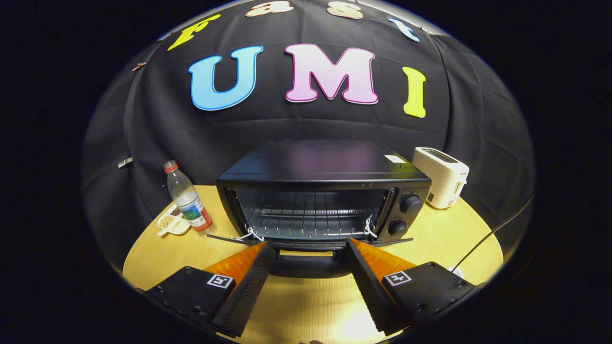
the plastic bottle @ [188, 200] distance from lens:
25 cm
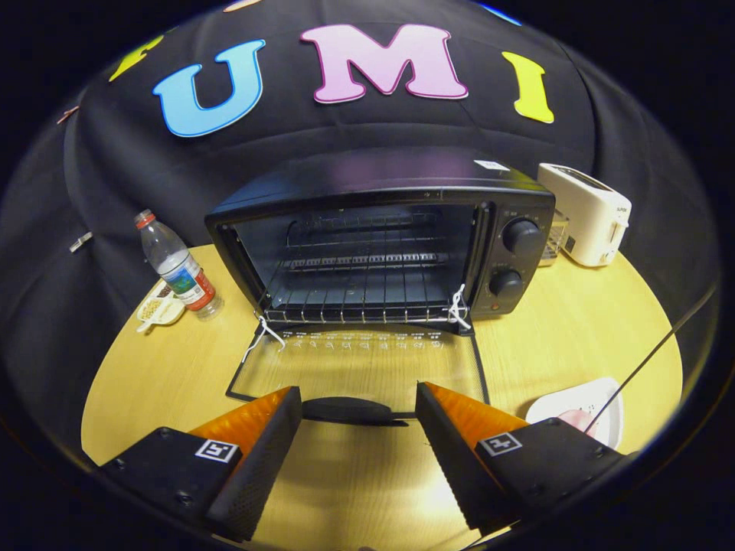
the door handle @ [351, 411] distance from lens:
22 cm
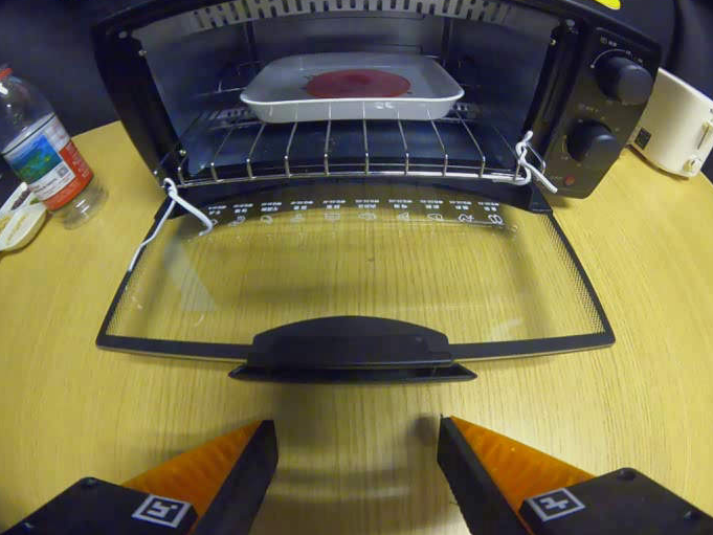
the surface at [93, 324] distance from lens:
17 cm
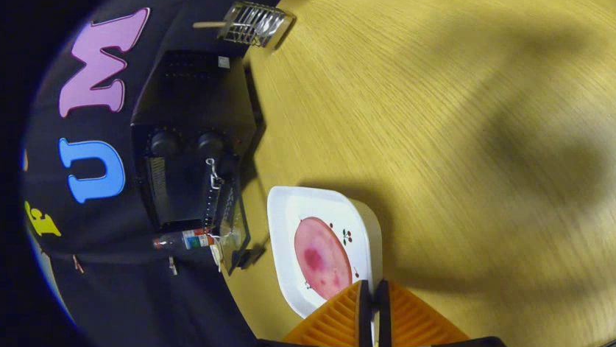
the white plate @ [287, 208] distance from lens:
25 cm
